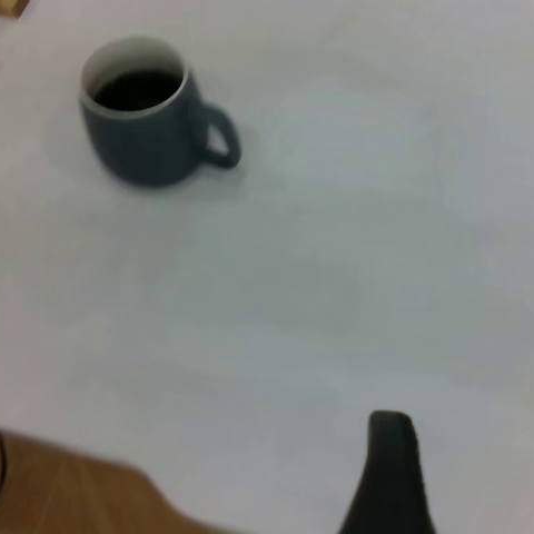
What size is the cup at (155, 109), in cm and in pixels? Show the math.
Physical size ≈ 11.7 cm
Edge pixels: (136, 37), (176, 183)
Size in pixels = √((176 - 136)² + (183 - 37)²) = 151 px
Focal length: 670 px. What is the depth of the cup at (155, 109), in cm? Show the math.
Depth = focal length · physical size / size in pixels = 670 · 11.7 / 151 = 51.9 cm
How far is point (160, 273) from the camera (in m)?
0.528
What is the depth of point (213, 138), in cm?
57.5
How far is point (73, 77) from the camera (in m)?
0.620
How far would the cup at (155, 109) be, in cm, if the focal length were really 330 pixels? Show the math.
Depth = focal length · physical size / size in pixels = 330 · 11.7 / 151 = 25.6 cm
